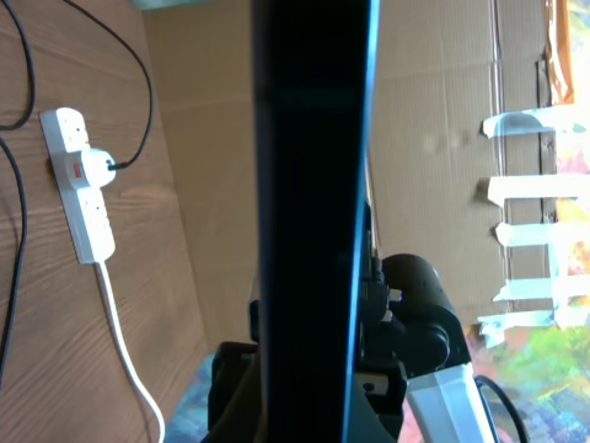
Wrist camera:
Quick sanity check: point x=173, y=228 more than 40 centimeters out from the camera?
Yes
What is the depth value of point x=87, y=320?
Approximately 0.549 meters.
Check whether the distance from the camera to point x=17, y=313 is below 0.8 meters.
Yes
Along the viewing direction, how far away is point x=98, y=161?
The depth is 0.530 meters.
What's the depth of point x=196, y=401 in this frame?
I'd estimate 0.859 meters.
